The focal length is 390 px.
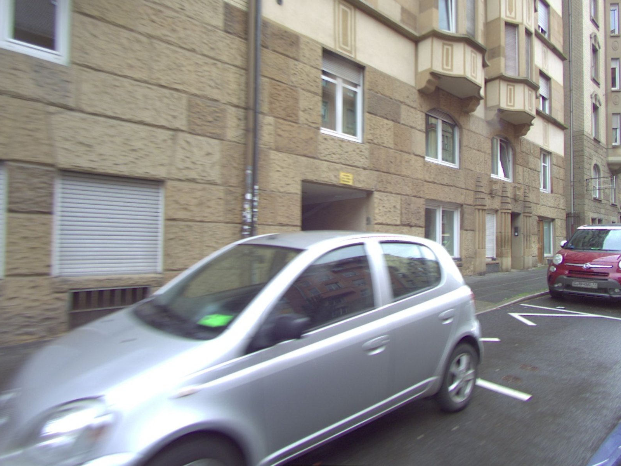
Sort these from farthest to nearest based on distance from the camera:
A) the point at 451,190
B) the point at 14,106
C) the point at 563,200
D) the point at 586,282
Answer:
1. the point at 563,200
2. the point at 451,190
3. the point at 586,282
4. the point at 14,106

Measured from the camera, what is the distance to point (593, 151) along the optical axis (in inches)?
782

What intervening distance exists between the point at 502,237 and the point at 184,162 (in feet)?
37.6

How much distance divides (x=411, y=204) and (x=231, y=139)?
5.21 m

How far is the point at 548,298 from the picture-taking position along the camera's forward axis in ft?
26.8

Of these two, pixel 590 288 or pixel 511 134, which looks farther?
pixel 511 134

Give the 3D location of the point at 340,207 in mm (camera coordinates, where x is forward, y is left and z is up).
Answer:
(10110, -810, 655)

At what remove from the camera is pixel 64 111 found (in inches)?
207

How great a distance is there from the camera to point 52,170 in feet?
17.0

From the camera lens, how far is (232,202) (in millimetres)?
6781

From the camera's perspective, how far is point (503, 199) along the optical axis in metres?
13.3

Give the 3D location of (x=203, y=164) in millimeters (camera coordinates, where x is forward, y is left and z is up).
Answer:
(6473, 1765, 1099)

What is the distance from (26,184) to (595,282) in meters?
9.68

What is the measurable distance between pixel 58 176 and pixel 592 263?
9459 millimetres

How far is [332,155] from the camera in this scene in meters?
8.27

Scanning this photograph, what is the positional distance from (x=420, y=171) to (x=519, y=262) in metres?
7.12

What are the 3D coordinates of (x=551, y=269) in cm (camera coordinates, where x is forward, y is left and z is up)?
(839, -537, -79)

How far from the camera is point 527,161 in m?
14.6

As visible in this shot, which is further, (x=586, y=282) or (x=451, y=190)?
(x=451, y=190)

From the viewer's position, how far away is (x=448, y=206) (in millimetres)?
11471

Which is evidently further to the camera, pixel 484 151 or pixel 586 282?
pixel 484 151

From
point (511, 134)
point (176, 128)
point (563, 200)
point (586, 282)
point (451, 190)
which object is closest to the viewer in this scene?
point (176, 128)

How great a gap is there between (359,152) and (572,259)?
5.00 m
